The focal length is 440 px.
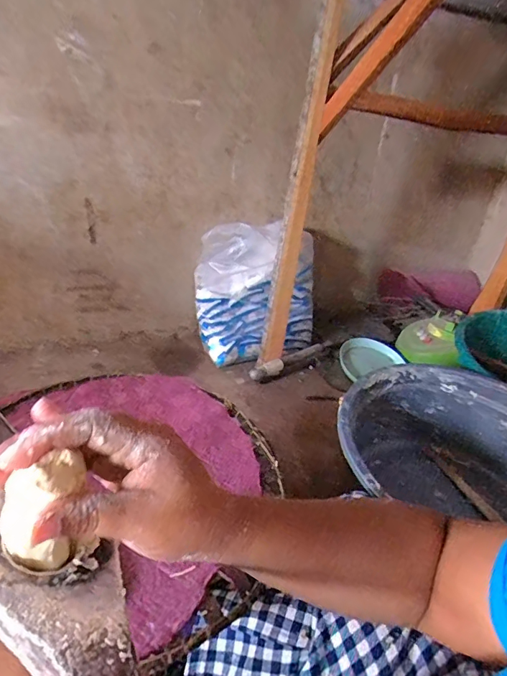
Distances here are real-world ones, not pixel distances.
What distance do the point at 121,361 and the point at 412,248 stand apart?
922 mm

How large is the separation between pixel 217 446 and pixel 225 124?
2.193 ft

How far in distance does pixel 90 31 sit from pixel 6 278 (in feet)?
1.609

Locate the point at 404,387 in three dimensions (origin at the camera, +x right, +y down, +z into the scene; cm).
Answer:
(28.8, 9.5, 83.8)

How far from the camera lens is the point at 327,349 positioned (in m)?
1.105

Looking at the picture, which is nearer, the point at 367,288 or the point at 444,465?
the point at 444,465

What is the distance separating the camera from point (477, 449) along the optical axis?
837 mm

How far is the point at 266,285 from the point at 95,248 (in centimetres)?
38.0

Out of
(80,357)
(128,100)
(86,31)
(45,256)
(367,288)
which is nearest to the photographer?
(86,31)

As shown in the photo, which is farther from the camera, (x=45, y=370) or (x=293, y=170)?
(x=45, y=370)

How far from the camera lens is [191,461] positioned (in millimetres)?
234

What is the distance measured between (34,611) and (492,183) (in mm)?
1196

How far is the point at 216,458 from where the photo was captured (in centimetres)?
57.5

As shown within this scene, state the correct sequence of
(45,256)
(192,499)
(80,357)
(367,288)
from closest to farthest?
1. (192,499)
2. (45,256)
3. (80,357)
4. (367,288)

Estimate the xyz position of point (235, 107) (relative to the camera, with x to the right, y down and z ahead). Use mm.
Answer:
(-37, -470, 897)

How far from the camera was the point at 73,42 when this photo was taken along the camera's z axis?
756 millimetres

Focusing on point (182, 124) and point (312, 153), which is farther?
point (182, 124)

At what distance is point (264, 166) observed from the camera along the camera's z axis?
1.007m

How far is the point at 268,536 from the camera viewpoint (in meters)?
0.256

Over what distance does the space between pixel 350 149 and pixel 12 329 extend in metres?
0.921

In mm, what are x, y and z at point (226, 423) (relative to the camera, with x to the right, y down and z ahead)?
(-37, 119, 608)

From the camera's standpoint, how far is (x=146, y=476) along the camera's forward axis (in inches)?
8.63

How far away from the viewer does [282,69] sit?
0.842m
